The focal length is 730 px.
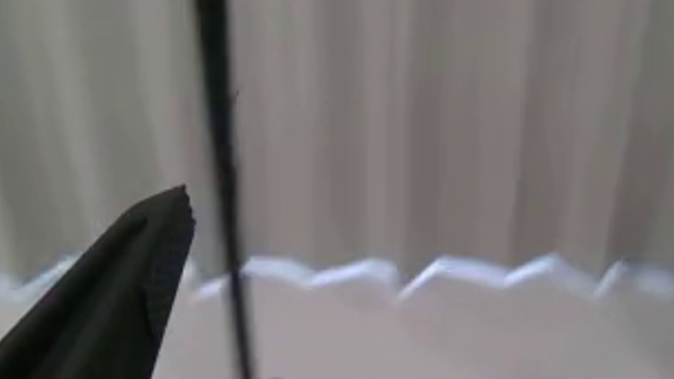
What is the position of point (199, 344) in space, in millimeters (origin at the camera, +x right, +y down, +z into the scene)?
(-249, 291, 1364)

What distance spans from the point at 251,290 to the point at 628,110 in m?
0.84

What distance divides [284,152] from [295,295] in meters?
0.29

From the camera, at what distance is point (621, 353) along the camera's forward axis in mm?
1321

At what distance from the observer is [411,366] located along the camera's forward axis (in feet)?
4.28

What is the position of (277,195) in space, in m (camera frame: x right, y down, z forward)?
(-0.115, 0.014, 1.514)

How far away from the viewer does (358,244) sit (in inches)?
61.73

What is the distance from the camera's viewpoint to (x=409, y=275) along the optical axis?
5.043 ft

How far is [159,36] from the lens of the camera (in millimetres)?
1360

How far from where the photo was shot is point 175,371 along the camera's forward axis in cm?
130.1

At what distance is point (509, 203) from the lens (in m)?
1.49

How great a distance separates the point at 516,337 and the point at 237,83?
72.4 centimetres

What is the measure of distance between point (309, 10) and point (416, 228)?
491 millimetres

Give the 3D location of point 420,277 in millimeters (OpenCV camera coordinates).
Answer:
(186, 192, 1548)

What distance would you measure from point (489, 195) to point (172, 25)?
0.70 m

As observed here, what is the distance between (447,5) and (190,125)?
0.53 meters

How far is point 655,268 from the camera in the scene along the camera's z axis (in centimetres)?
154.0

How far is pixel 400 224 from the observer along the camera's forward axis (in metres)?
1.50
